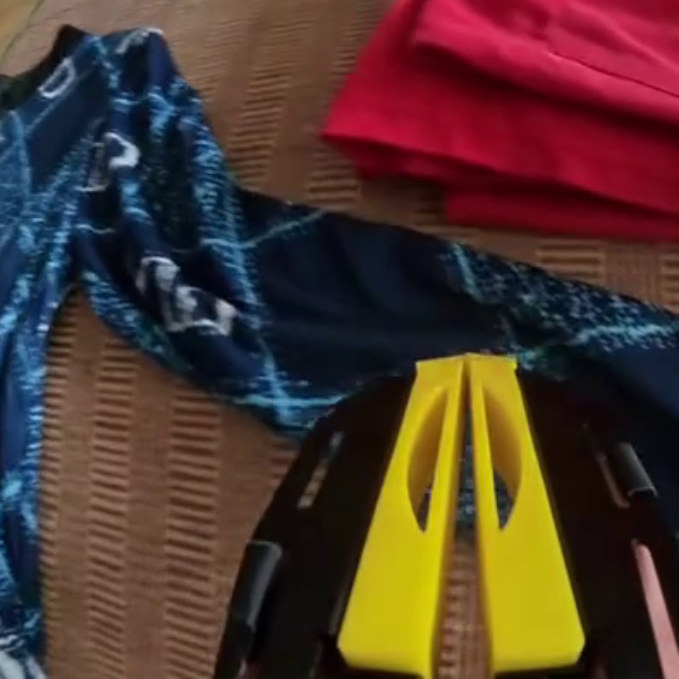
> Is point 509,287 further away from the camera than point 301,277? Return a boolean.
False
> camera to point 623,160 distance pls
19.6 cm
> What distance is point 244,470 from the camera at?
26.9 cm
